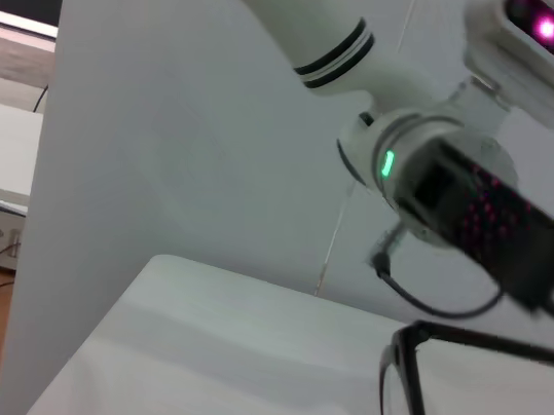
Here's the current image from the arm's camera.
Depth-wise, of pixel (183, 152) and pixel (256, 348), the nearer is pixel (256, 348).
Straight-line distance, pixel (549, 411) to pixel (428, 311): one hundred ninety millimetres.
The photo places pixel (549, 411) at a depth of six hundred thirty-three millimetres.
The camera sees pixel (476, 312) at a depth of seven hundred seventy-seven millimetres.
The depth of pixel (428, 311) is seven hundred eighty-six millimetres.
Depth-wise, of pixel (335, 225) and pixel (100, 401), the nearer is pixel (100, 401).
Taking depth into account, pixel (335, 225) and pixel (183, 152) are two hundred five millimetres apart.
